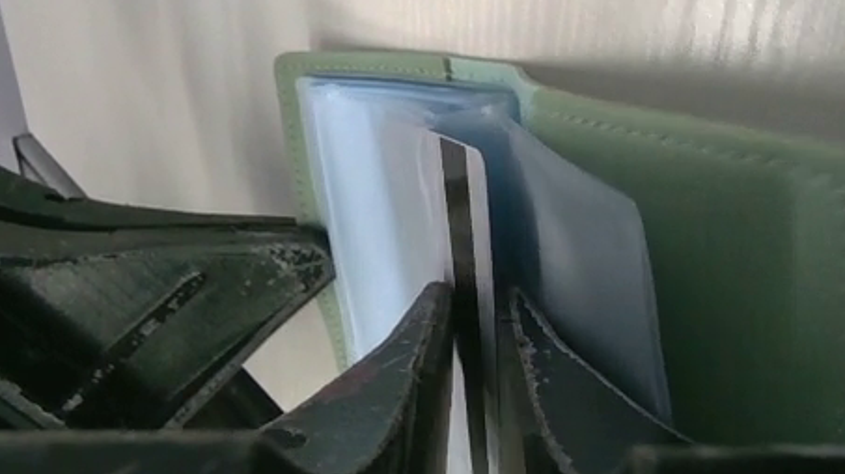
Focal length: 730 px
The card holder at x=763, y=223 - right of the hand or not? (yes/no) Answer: yes
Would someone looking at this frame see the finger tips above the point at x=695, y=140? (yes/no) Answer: no
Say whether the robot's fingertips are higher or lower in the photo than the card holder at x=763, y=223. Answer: lower
